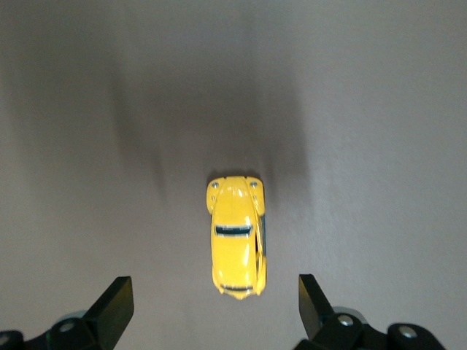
* **claw alignment to the yellow beetle car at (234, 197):** 0.011 metres right, 0.039 metres up
* **axial distance tip to the yellow beetle car:** 0.046 metres
